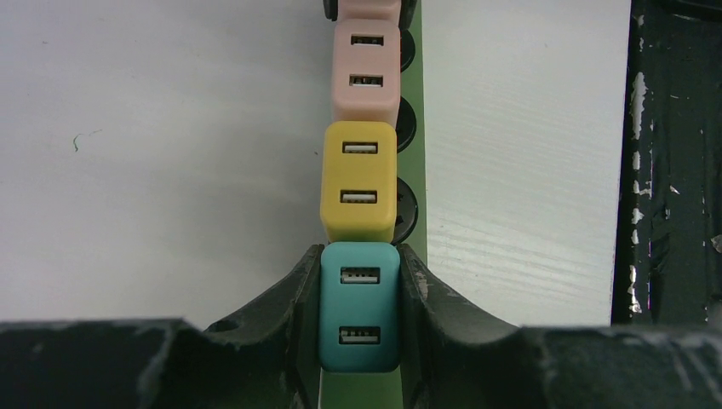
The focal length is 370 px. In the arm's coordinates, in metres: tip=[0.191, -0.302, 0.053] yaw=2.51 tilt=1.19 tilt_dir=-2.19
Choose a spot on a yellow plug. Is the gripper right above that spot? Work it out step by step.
Yellow plug: pixel (359, 146)
Going straight down, the gripper lands at: (362, 251)
Offset right in the image: about 0.000 m
Offset up in the image: about 0.031 m
Image right, in the arm's axes = (cos(yaw), sin(yaw)) = (cos(2.51), sin(2.51)) = (-0.807, 0.590)
Image up, in the arm's axes = (-sin(yaw), cos(yaw)) = (-0.590, -0.807)
Move = offset right * image right + offset up * image up = 0.000 * (-0.807, 0.590) + 0.031 * (-0.590, -0.807) = (-0.018, -0.025) m
Goal = tip + move = (0.191, -0.302) + (-0.018, -0.025) = (0.173, -0.327) m
Length of the move = sqrt((-0.018)^2 + (-0.025)^2) = 0.031 m
Lined up (within 0.02 m)? 0.031 >= 0.02, so no
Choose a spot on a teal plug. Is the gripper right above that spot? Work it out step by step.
Teal plug: pixel (359, 264)
Going straight down, the gripper lands at: (362, 251)
Offset right in the image: about 0.000 m
Offset up in the image: about -0.010 m
Image right, in the arm's axes = (cos(yaw), sin(yaw)) = (cos(2.51), sin(2.51)) = (-0.807, 0.590)
Image up, in the arm's axes = (-sin(yaw), cos(yaw)) = (-0.590, -0.807)
Move = offset right * image right + offset up * image up = 0.000 * (-0.807, 0.590) + (-0.010) * (-0.590, -0.807) = (0.006, 0.008) m
Goal = tip + move = (0.191, -0.302) + (0.006, 0.008) = (0.197, -0.294) m
Length of the move = sqrt(0.006^2 + 0.008^2) = 0.010 m
Lined up (within 0.02 m)? 0.010 < 0.02, so yes
